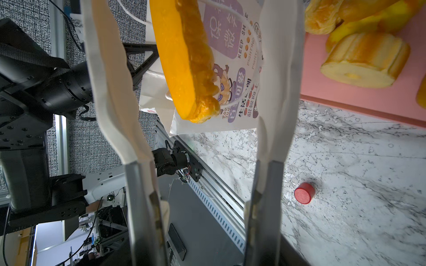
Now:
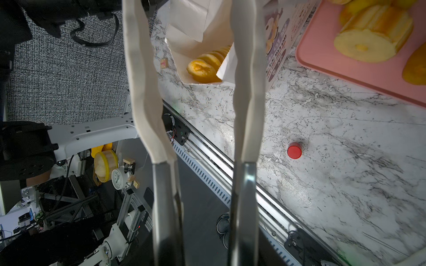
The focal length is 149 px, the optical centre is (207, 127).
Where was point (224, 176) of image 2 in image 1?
[236, 217]
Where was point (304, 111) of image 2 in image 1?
[309, 146]
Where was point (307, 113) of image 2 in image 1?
[314, 148]
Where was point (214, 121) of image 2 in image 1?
[222, 157]
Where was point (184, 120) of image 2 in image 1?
[197, 156]
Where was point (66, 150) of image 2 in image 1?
[93, 194]
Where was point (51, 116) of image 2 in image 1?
[97, 159]
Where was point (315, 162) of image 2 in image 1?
[335, 209]
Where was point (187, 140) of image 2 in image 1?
[200, 177]
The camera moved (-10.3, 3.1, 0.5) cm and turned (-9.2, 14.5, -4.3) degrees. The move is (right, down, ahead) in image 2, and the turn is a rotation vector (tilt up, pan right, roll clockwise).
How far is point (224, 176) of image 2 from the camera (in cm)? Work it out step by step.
Same point in image 1: (236, 217)
Lens distortion: small, but non-square pixels can throw off triangulation
Depth ≈ 48.7 cm
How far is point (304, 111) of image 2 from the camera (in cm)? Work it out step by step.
Same point in image 1: (309, 146)
Lens distortion: small
With the camera's turn undone = (309, 146) rotated by (9.2, -14.5, 4.3) degrees = (260, 126)
Parallax in x = 260 - 304 = -44 px
Pixels from centre = 260 - 207 = 53 px
Depth = (focal length · move right - pixels from centre · move ahead) / parallax = (149 · (-10.3) - 53 · 0.5) / (-44) = (-1534.7 - 26.5) / (-44) = -1561.2 / (-44) = 35.5 cm
